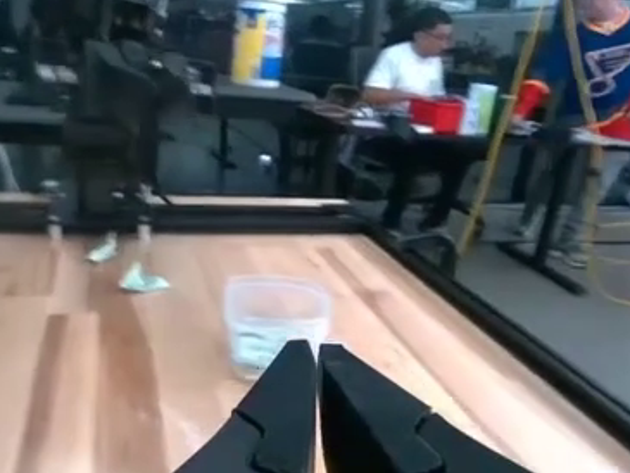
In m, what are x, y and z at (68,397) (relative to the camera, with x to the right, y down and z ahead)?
(-0.172, 0.113, 0.371)

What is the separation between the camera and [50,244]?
2.082 ft

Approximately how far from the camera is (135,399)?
0.382 meters

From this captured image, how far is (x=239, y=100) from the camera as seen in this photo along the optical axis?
123.3 cm

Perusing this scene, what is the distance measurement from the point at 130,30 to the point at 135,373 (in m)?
0.329

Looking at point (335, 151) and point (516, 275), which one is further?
point (516, 275)

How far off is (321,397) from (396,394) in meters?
0.012

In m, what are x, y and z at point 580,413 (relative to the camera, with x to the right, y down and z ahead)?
(0.204, 0.137, 0.441)

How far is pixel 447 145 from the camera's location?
2632 millimetres

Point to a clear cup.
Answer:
[277,321]

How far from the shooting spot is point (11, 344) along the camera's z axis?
424 mm

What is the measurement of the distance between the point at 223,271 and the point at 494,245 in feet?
10.897

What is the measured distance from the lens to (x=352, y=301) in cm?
58.9

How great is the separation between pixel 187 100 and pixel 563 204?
3.190 m

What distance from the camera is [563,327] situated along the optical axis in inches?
105.49

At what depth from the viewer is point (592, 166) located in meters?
3.156

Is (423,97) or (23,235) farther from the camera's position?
(423,97)

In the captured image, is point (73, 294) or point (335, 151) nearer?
point (73, 294)
